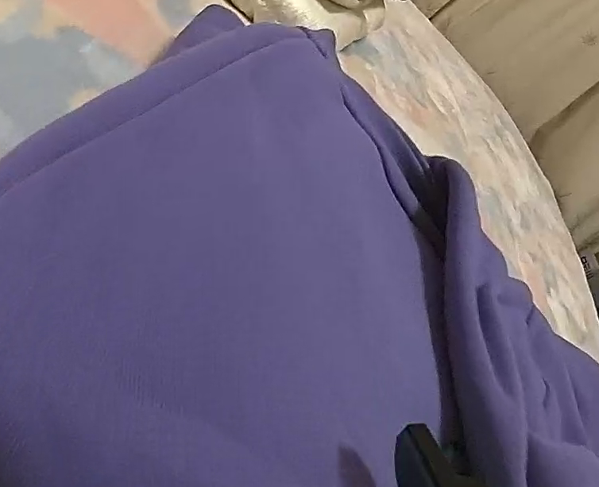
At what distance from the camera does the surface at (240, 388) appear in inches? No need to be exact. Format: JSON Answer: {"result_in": 4}
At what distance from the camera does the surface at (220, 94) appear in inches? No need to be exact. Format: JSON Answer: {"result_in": 6}
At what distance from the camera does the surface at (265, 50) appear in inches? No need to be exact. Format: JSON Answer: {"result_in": 8}
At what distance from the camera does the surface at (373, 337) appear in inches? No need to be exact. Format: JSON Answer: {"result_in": 6}
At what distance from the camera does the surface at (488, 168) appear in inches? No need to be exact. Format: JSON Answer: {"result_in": 28}
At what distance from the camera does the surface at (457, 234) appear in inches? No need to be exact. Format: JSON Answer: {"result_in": 9}
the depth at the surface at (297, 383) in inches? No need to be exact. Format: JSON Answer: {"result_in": 5}
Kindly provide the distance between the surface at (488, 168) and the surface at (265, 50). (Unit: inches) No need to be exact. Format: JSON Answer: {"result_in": 24}
